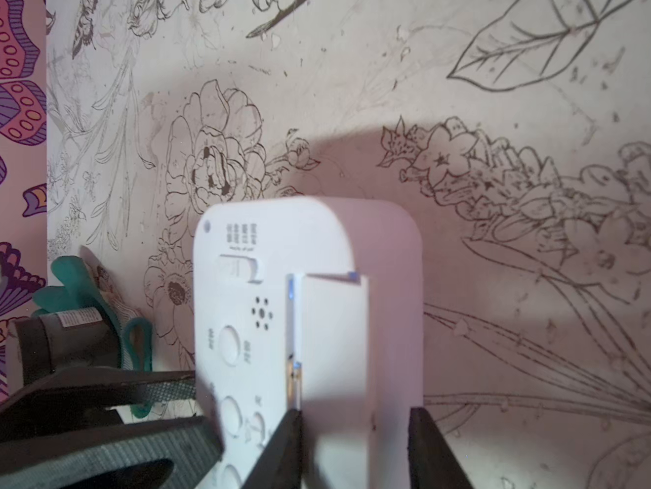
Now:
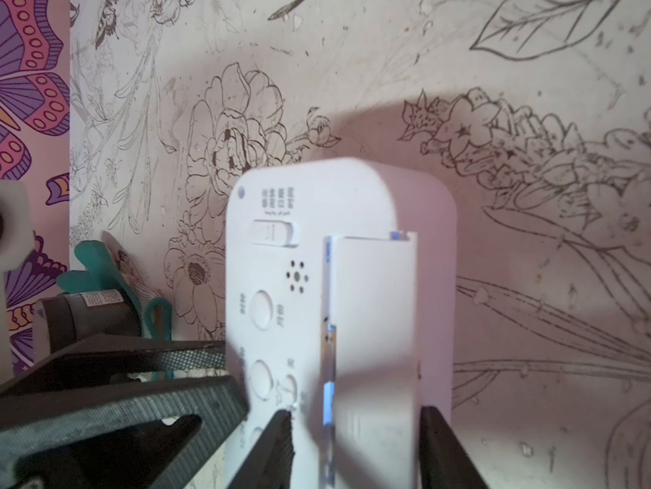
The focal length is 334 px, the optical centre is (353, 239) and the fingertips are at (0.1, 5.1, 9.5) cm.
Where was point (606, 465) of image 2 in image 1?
out of view
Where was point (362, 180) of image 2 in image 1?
[320, 219]
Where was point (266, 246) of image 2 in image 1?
[232, 282]
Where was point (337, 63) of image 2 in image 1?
[315, 85]
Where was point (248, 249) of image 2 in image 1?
[214, 284]
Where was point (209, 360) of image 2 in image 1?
[186, 391]
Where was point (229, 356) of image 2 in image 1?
[200, 392]
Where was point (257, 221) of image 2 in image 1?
[222, 256]
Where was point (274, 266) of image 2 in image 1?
[240, 302]
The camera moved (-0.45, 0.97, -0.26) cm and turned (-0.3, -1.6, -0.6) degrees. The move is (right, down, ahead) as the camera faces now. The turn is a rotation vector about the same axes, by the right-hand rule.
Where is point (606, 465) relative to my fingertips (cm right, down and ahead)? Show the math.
Same point in image 1: out of view, so can't triangulate
Estimated depth ≈ 9.5 cm
Right of the camera ≈ 7.2 cm
Down from the camera ≈ 6.0 cm
From the fingertips = (right, down, depth) − fingertips = (7.2, 6.0, 9.5) − (0.1, 5.1, 9.5) = (7.1, 0.9, 0.0) cm
Between the fingers? no
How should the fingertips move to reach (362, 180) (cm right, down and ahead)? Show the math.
Same point in image 1: (320, 219)
Lens distortion: small
Corrected for the turn = (320, 219) rotated by (0.3, 1.6, 0.6) degrees = (330, 217)
Shift in y = 217 − 180 = 37 px
Pixels from centre = 217 − 239 = -22 px
Depth = (focal length × move down − pixels from centre × move ahead) ÷ shift = (334 × 0.97 − (-22) × (-0.26)) ÷ 37 = (323.98 − 5.72) ÷ 37 = 318.26 ÷ 37 = 8.6 cm
Right of the camera = (x − centre x) × depth ÷ focal length = (362 − 353) × 8.6 ÷ 334 = 0.2 cm
Down from the camera = (y − centre y) × depth ÷ focal length = (180 − 239) × 8.6 ÷ 334 = -1.5 cm
From the fingertips = (right, down, depth) − fingertips = (0.2, -1.5, 8.6) − (0.1, 5.1, 9.5) = (0.1, -6.6, -0.9) cm
Between the fingers? no
